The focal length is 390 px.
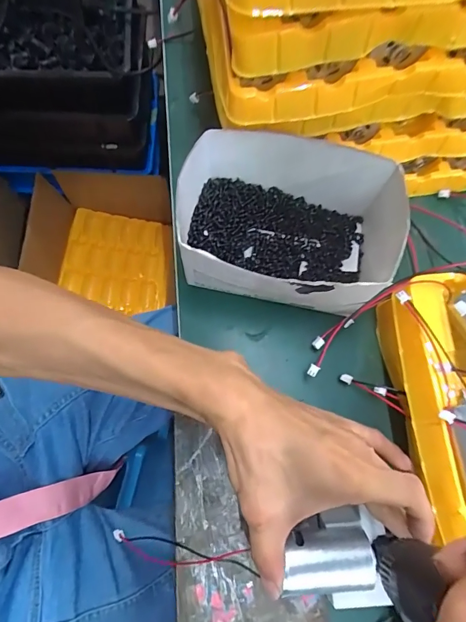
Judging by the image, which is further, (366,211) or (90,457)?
(90,457)

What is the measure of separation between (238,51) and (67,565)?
1.513ft

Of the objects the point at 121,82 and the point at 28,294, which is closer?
the point at 28,294

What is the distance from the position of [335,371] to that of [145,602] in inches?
12.53

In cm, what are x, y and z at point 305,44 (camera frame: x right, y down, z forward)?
(4.0, -14.9, 21.6)

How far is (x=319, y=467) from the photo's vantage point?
0.703 ft

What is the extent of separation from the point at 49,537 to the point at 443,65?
0.498 meters

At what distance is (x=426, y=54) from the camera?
0.239m

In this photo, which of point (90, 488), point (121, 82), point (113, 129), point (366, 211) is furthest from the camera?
point (113, 129)

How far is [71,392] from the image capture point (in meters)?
0.398

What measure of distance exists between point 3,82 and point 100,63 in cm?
15.7

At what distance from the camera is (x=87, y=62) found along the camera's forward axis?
0.619 metres

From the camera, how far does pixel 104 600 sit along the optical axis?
0.388m

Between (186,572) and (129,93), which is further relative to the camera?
(129,93)

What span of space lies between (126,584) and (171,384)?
11.95 inches

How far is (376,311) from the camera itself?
1.039ft

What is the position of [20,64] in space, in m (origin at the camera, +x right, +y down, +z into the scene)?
(-0.353, -0.409, 0.642)

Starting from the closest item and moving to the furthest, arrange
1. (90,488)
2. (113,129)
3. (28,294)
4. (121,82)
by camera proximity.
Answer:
(28,294) → (90,488) → (121,82) → (113,129)

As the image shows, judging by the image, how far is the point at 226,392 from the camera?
23.2cm

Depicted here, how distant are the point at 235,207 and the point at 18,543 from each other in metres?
0.403

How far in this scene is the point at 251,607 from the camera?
0.828 ft

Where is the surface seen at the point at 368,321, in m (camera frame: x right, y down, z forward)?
(0.112, 0.009, 0.320)

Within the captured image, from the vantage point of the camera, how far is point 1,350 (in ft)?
0.802
